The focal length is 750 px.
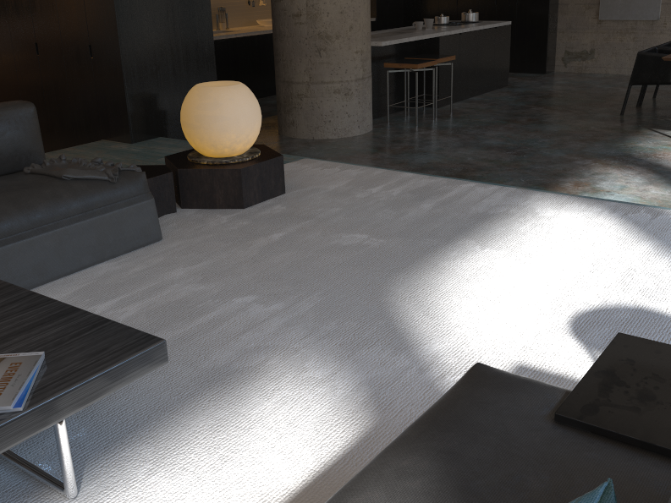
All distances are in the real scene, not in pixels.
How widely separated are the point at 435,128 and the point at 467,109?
1.31m

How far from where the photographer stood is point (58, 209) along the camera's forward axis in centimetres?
320

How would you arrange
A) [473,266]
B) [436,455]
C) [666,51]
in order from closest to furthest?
[436,455], [473,266], [666,51]

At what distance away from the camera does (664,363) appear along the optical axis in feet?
5.38

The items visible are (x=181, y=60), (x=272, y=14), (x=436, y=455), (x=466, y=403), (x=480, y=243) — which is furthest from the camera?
(x=272, y=14)

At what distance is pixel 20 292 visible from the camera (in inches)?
91.7

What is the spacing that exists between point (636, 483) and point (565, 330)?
1386 millimetres

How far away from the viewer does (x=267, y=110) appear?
9917mm

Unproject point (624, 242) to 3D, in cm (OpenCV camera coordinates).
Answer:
(133, -4, 345)

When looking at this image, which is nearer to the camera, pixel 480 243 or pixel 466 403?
pixel 466 403

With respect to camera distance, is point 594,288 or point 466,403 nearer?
point 466,403

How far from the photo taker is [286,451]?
2039 mm

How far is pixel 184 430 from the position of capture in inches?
84.4

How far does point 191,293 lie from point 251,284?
249 millimetres

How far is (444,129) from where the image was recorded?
8.31m

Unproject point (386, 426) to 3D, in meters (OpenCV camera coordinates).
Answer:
(0.14, 0.49, 2.13)

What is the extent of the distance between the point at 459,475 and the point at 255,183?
9.97ft

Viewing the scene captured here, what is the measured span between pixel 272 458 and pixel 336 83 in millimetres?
6300

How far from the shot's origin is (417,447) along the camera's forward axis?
1410mm

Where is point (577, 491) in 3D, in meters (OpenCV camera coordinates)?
(0.41, 0.40, 1.27)

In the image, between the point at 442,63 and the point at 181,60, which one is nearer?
the point at 181,60

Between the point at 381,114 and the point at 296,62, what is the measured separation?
1.66 meters

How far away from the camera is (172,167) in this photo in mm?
4241
